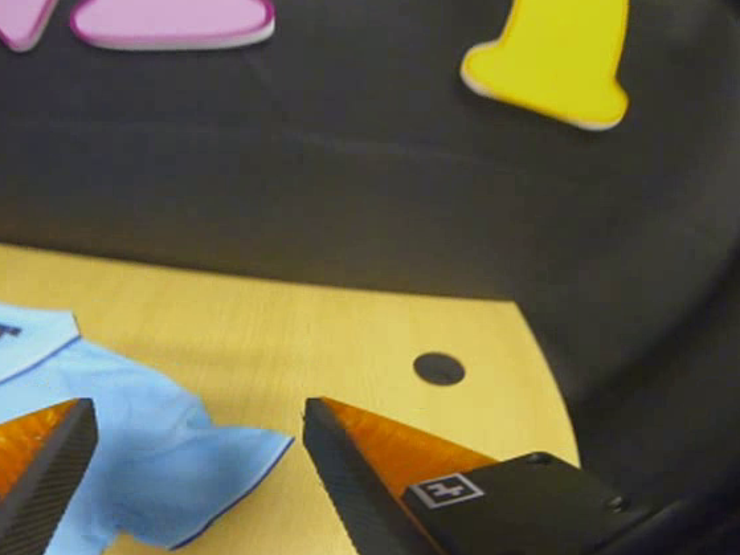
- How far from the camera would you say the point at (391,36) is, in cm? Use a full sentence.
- The camera sees the point at (391,36) at a depth of 30.4 cm.
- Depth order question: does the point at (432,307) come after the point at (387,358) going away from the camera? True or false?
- true
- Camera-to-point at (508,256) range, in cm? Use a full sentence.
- The camera is separated from the point at (508,256) by 55.3 cm.
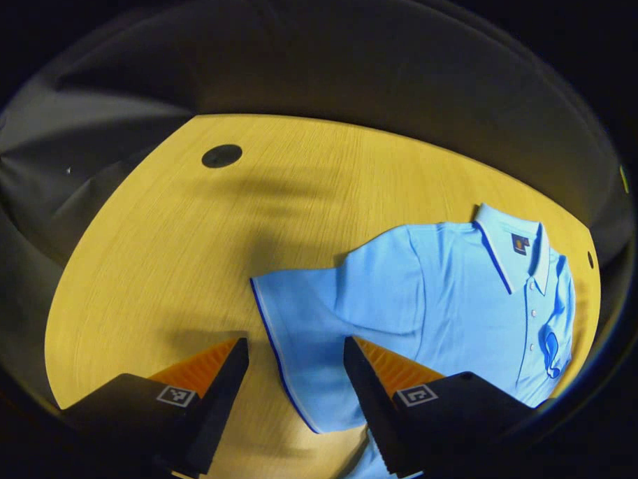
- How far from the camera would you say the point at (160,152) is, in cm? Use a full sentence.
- The camera sees the point at (160,152) at a depth of 25.6 cm.
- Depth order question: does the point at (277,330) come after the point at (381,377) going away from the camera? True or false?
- true
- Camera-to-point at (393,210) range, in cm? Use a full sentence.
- The camera is separated from the point at (393,210) by 22.5 cm.
